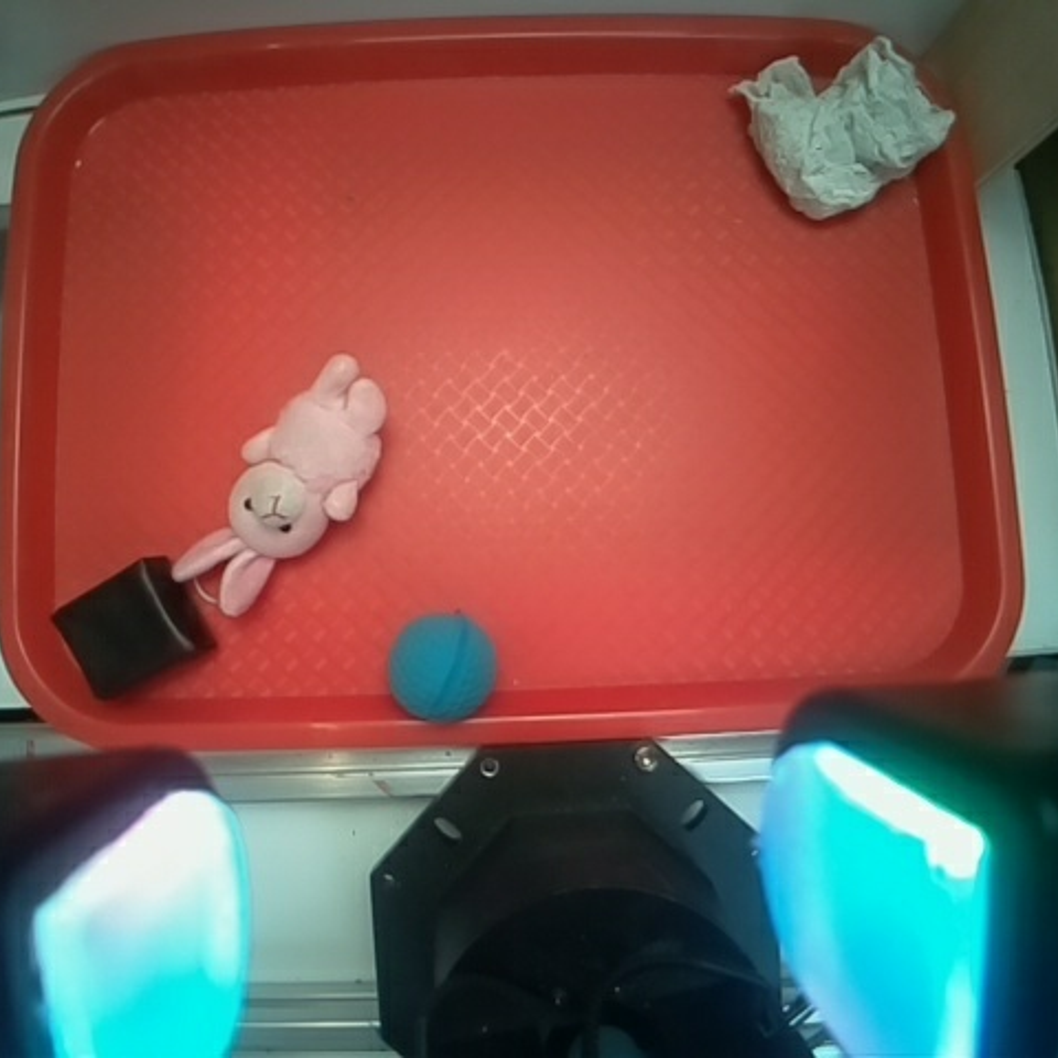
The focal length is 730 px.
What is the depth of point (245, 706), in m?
0.287
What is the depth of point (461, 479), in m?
0.302
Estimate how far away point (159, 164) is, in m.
0.312
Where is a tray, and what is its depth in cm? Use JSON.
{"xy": [508, 42], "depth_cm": 30.6}
